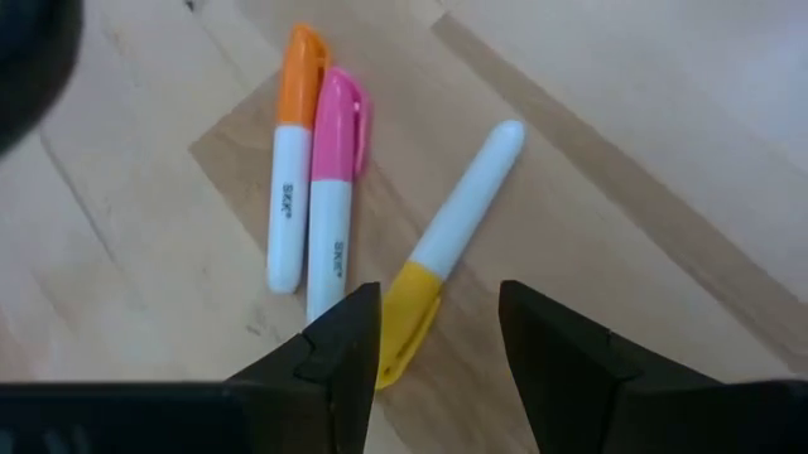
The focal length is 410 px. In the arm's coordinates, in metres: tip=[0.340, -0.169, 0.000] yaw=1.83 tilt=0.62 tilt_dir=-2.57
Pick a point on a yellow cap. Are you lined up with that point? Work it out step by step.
Yellow cap: pixel (407, 325)
Going straight down, the gripper lands at: (448, 304)
Gap right in the picture ≈ -0.011 m
Gap up in the picture ≈ -0.006 m
Picture right, in the arm's axes = (cos(yaw), sin(yaw)) = (cos(1.83), sin(1.83)) = (-0.256, 0.967)
Picture up, in the arm's axes = (-sin(yaw), cos(yaw)) = (-0.967, -0.256)
Move = gap right × picture right + gap up × picture up = -0.011 × (-0.256, 0.967) + (-0.006) × (-0.967, -0.256) = (0.009, -0.009) m
Target = tip + move = (0.340, -0.169) + (0.009, -0.009) = (0.349, -0.178) m
Distance to move = √(0.009² + (-0.009)²) = 0.013 m
Lined up (within 0.02 m)? 0.013 < 0.02, so yes
